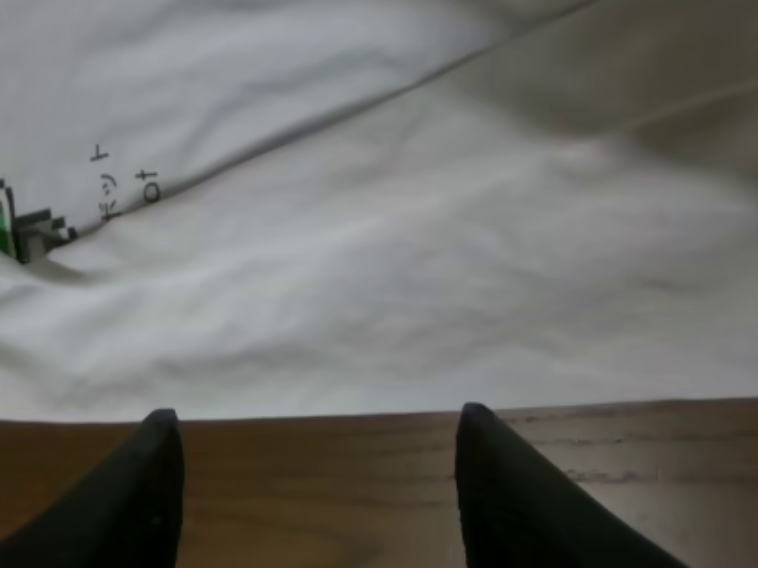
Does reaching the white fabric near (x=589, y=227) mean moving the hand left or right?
Right
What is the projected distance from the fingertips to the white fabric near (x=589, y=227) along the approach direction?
0.089m
